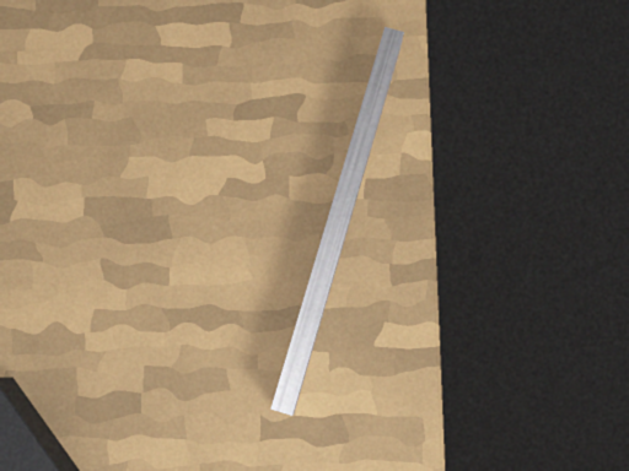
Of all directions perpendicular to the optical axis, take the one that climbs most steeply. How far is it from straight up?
78°
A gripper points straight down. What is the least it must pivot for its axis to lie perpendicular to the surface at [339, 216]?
0°
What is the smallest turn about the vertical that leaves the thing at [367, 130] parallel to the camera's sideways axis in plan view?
74°
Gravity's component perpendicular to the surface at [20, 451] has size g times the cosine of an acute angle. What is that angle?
0°
